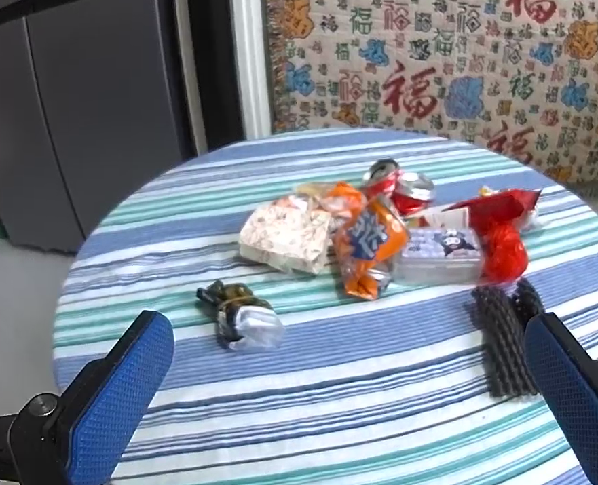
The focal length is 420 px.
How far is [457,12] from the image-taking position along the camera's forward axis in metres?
0.70

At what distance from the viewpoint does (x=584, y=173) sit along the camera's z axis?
87.6 cm

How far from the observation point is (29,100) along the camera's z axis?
880 millimetres

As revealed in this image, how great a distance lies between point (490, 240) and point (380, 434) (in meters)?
0.24

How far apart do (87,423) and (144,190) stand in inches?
22.80

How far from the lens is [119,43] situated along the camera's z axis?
769 millimetres

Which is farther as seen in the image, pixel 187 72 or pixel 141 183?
pixel 141 183

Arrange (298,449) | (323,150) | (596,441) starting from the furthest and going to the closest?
(323,150) → (298,449) → (596,441)

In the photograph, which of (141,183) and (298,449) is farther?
(141,183)

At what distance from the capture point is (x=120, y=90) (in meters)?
0.84

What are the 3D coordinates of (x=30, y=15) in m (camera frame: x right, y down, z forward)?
(-0.662, -0.506, 0.736)

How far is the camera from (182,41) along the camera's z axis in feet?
2.48

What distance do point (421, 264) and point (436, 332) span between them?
7.0 cm

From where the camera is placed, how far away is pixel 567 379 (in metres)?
0.08

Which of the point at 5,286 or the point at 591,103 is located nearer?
the point at 591,103

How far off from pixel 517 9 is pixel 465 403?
2.526 ft

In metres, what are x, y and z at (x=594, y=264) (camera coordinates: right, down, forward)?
(0.338, 0.035, 0.397)

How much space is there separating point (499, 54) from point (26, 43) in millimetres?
1105

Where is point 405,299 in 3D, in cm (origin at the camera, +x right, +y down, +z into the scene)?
(10.1, 5.6, 39.3)

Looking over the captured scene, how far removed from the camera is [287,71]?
2.705ft

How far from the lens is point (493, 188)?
21.40 inches

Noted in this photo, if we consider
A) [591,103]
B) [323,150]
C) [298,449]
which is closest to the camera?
[298,449]

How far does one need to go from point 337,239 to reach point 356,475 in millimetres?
235
